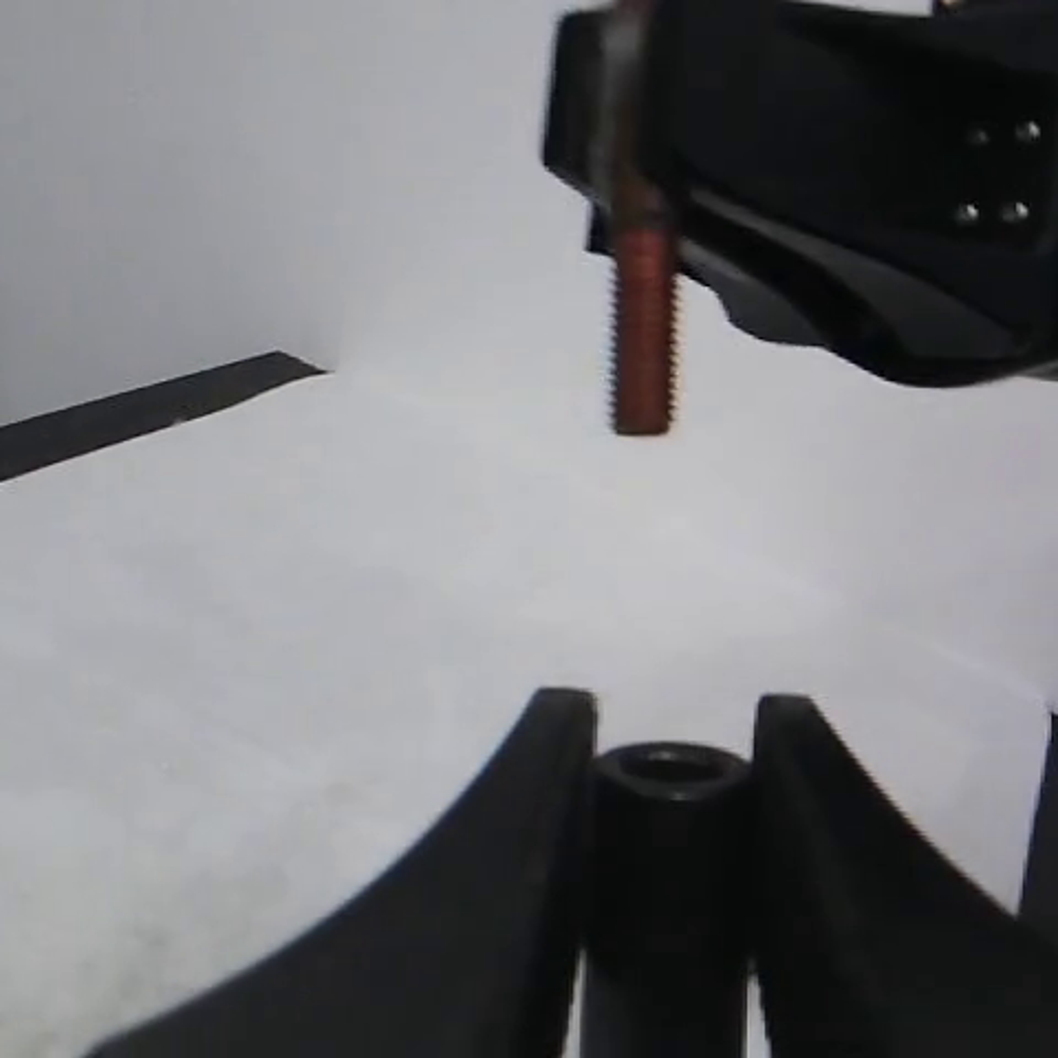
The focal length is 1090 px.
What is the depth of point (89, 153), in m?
0.881
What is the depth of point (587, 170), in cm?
13.4
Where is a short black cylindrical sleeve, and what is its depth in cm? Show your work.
Position in the image: (668, 884)
Endpoints: (589, 897), (749, 904)
Size in pixels = sqrt((749 - 589)^2 + (904 - 897)^2) = 160 px
Real size ≈ 1.5 cm
Distance = focal length * real size / size in pixels = 1090 * 1.5 / 160 = 10.2 cm
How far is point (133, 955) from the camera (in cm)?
38.5
